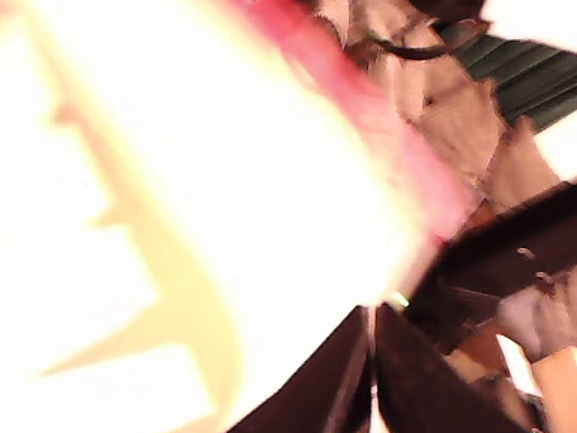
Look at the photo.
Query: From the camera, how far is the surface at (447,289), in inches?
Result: 20.7
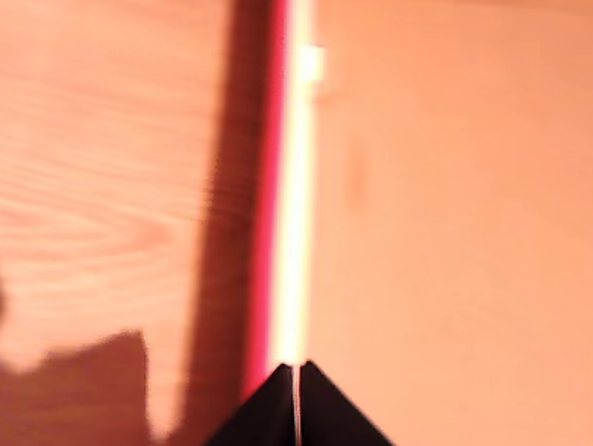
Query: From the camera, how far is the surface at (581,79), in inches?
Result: 13.1
